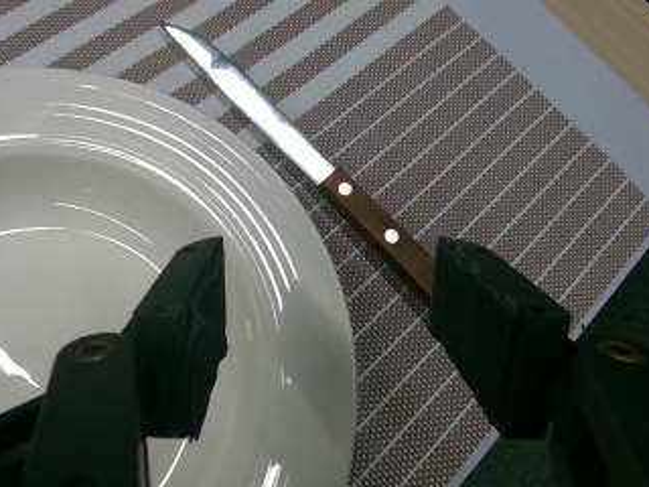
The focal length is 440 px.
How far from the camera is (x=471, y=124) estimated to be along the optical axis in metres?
0.22

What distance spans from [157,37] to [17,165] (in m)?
0.09

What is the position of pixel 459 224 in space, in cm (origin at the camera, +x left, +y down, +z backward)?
(-6.0, -0.9, -20.3)

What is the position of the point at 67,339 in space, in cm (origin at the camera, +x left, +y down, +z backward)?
(9.3, 3.5, -15.3)

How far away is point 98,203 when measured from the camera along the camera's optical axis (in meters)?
0.16

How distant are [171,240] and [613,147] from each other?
0.22 meters

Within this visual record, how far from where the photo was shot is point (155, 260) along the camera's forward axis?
16.4 cm

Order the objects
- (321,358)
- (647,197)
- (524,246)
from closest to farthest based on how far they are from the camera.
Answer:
(321,358) → (524,246) → (647,197)

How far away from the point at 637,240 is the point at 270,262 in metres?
0.18

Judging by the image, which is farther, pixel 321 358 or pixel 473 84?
pixel 473 84

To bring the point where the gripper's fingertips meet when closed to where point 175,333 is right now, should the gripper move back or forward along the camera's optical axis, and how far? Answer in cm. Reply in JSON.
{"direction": "back", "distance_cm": 4.6}

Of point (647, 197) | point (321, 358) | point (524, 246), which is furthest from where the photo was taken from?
point (647, 197)

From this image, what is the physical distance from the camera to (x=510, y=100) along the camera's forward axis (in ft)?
0.74

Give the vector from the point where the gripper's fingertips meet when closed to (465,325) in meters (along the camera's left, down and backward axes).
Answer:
(-0.026, 0.009, 0.026)

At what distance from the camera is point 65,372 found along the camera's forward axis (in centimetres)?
6.0

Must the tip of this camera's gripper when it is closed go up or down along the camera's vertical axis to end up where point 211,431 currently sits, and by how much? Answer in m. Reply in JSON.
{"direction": "down", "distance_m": 0.058}

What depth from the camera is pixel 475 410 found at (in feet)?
0.60

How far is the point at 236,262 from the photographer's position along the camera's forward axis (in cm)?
15.3

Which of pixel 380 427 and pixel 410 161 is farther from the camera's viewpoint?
pixel 410 161

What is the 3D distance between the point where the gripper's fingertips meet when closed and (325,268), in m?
0.04

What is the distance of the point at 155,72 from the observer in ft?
0.64

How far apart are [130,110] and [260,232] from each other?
0.07 meters

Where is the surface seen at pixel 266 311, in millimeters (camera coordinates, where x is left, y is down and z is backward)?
(20, 23, -149)

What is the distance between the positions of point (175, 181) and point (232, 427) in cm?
8.7

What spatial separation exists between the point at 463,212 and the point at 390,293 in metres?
0.05

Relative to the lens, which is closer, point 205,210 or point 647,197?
point 205,210

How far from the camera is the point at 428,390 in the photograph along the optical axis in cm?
18.0
